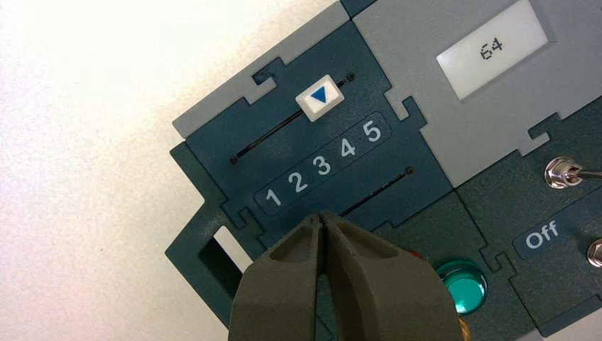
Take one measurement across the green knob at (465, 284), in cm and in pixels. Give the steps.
True span ≈ 2.8 cm
Endpoints: (453, 260), (478, 308)
Apparent span = √((478 − 453)² + (308 − 260)²) = 54 px
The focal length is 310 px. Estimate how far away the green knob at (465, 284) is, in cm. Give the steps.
Distance from the camera = focal length × true span / apparent span = 310 × 2.8 / 54 = 16.1 cm
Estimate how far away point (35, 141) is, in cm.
24.0
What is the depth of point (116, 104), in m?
0.23
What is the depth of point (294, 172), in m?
0.16
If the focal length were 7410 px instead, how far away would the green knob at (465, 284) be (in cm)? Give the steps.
Distance from the camera = focal length × true span / apparent span = 7410 × 2.8 / 54 = 384.2 cm
